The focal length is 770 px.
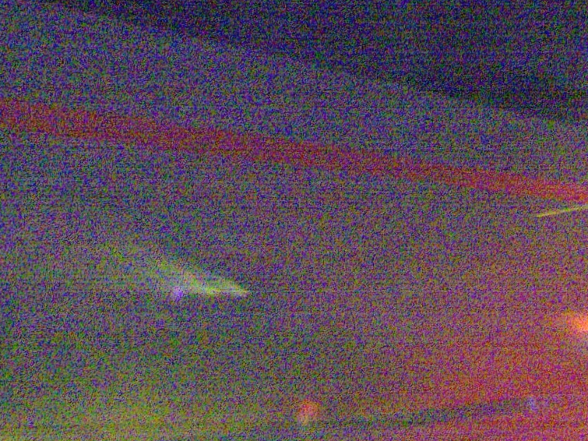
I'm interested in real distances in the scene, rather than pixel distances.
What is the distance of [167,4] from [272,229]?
65 centimetres

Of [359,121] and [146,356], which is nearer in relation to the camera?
[146,356]

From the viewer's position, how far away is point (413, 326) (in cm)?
260

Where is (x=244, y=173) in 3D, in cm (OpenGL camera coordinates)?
(-13, 13, -231)

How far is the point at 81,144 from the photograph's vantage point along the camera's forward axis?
6.91 feet

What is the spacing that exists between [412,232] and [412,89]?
47 cm

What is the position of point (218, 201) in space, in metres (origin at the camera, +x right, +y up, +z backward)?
(-0.20, 0.05, -2.27)

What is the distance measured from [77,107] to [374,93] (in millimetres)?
930

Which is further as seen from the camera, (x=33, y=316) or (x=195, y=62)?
(x=195, y=62)

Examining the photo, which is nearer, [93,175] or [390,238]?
[93,175]

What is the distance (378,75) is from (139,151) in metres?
0.83

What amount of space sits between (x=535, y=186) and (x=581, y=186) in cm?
28

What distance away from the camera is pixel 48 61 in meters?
2.07

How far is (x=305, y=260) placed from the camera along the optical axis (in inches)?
94.2

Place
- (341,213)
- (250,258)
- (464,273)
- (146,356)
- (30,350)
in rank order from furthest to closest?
1. (464,273)
2. (341,213)
3. (250,258)
4. (146,356)
5. (30,350)

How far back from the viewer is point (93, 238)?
2104 millimetres

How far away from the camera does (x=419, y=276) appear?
8.60 ft

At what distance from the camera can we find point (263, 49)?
237 centimetres

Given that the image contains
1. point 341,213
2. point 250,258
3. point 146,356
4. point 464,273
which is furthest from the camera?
point 464,273

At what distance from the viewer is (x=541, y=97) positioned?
2.92 metres

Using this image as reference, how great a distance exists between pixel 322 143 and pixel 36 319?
95 cm

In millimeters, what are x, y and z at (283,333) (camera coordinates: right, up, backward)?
(-29, -323, -2344)

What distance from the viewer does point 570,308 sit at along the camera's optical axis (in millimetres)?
3011
